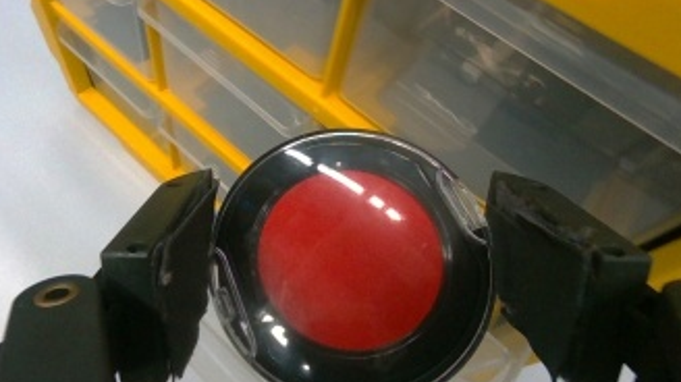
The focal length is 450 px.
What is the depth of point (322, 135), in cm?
9.4
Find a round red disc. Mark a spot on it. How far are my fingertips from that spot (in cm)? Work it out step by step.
Where the fingertips would meet: at (340, 204), depth ≈ 11.2 cm
Round red disc: at (349, 256), depth ≈ 8.5 cm
Ahead = object depth - fingertip depth = 8.5 - 11.2 = -2.7 cm
Right of the fingertips ≈ 0.0 cm
Down from the fingertips ≈ 0.8 cm
Straight-line distance = sqrt(ahead^2 + right^2 + down^2) = sqrt((-2.7)^2 + 0.0^2 + 0.8^2) = 2.8 cm
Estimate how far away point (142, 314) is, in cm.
6.7
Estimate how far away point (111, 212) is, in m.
0.38
